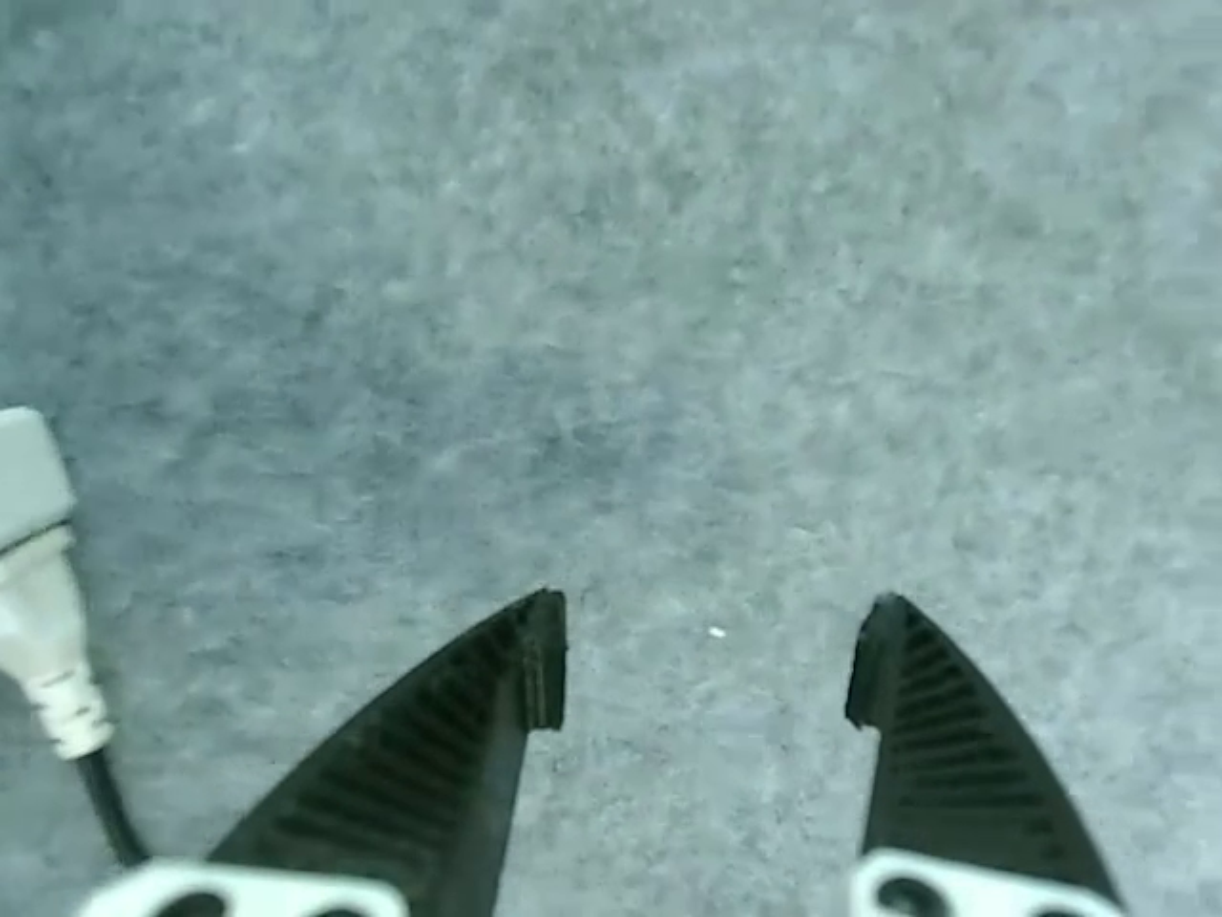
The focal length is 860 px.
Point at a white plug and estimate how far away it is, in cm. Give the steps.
Pixel: (41, 597)
Edges: (8, 409), (66, 760)
Apparent size = sqrt((66 - 8)^2 + (760 - 409)^2) = 356 px
Actual size ≈ 6.2 cm
Distance from the camera = focal length * actual size / apparent size = 860 * 6.2 / 356 = 15.0 cm
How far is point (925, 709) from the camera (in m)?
0.100
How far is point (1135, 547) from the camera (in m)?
0.169
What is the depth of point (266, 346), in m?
0.153
